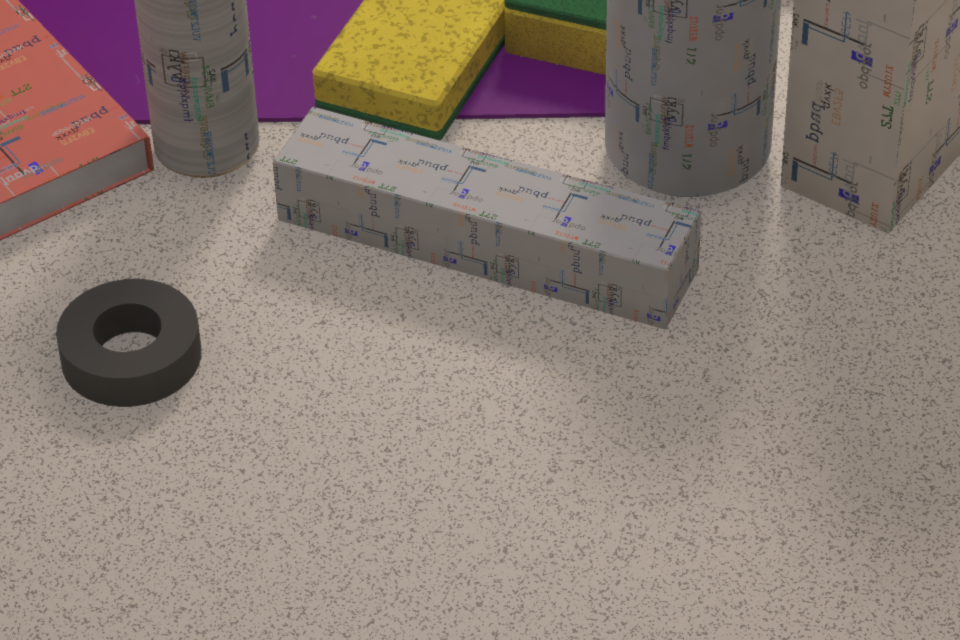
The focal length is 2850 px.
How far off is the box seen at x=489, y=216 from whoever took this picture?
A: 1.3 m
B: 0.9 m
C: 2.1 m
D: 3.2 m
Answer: A: 1.3 m
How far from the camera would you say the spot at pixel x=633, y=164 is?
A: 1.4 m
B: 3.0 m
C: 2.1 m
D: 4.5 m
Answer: A: 1.4 m
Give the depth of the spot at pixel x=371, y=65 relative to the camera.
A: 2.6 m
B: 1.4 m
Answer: B: 1.4 m
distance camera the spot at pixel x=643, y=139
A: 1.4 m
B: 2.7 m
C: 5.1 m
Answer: A: 1.4 m
